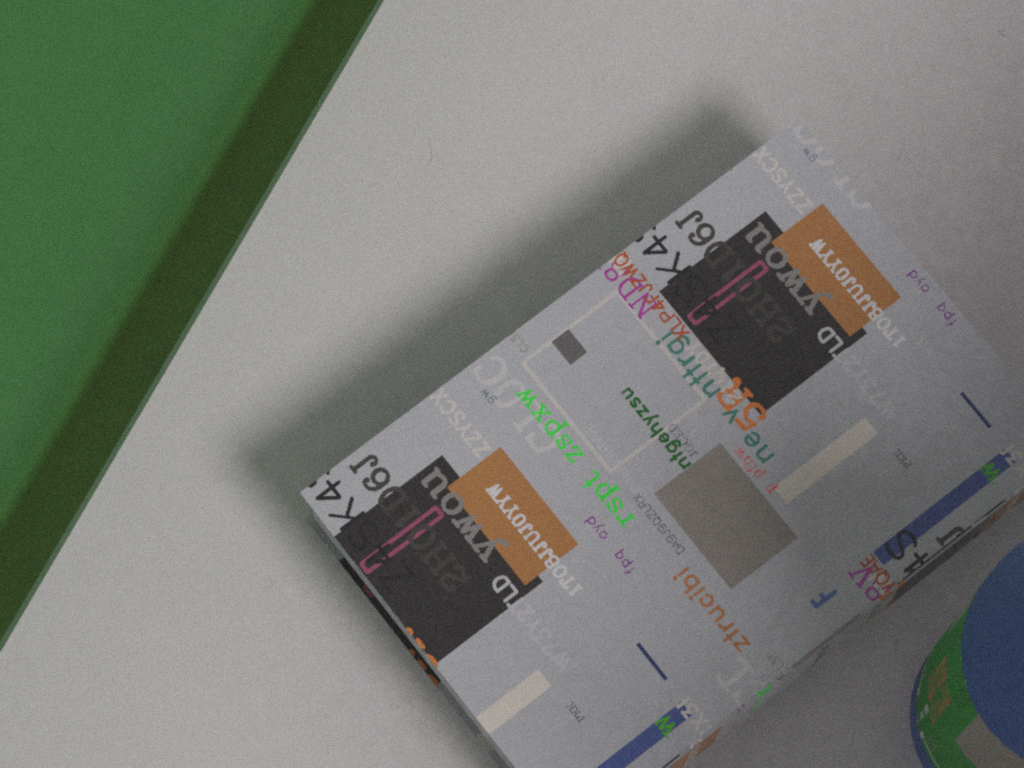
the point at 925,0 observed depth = 986 mm.
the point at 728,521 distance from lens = 912 mm.
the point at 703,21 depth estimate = 984 mm.
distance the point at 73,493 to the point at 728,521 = 229 mm.
